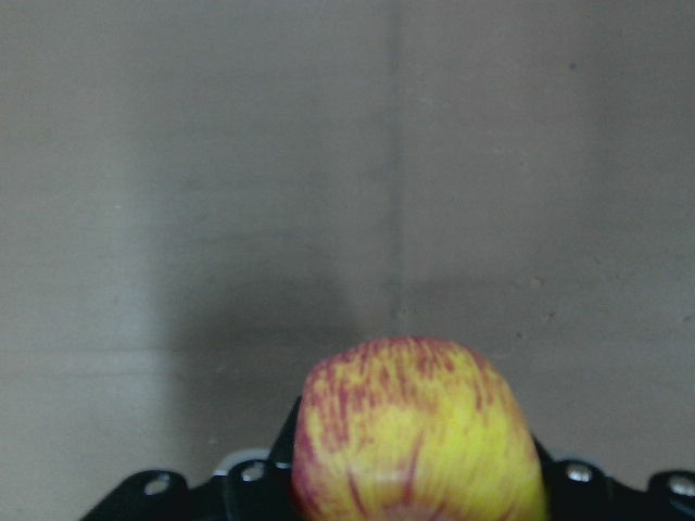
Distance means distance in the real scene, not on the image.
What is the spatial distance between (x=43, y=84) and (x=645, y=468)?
0.278 meters

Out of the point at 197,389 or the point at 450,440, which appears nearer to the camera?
the point at 450,440

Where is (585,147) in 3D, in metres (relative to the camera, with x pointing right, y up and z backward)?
(0.084, 0.041, -0.185)

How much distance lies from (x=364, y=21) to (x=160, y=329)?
0.142 metres

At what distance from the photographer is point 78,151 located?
196 mm

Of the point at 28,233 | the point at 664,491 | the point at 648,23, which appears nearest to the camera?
the point at 664,491

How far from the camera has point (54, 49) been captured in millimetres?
191

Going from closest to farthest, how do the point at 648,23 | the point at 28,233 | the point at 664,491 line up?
the point at 664,491
the point at 648,23
the point at 28,233

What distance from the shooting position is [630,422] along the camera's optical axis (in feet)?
0.650

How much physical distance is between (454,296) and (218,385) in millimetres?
101

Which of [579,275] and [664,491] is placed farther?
[579,275]

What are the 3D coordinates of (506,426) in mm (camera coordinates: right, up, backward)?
(33, -37, -112)

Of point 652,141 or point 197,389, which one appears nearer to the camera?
point 652,141

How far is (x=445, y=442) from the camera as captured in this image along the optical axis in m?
0.106

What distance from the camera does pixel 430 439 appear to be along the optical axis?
4.17 inches

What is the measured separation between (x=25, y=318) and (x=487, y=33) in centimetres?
21.2

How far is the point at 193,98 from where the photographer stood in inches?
7.50

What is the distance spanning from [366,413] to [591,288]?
122 mm

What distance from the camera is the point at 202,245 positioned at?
0.198 meters

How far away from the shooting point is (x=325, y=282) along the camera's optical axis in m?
0.197

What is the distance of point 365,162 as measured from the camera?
0.190 m

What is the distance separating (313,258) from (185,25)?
0.099m

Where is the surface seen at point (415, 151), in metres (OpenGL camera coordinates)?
(0.022, 0.041, -0.188)
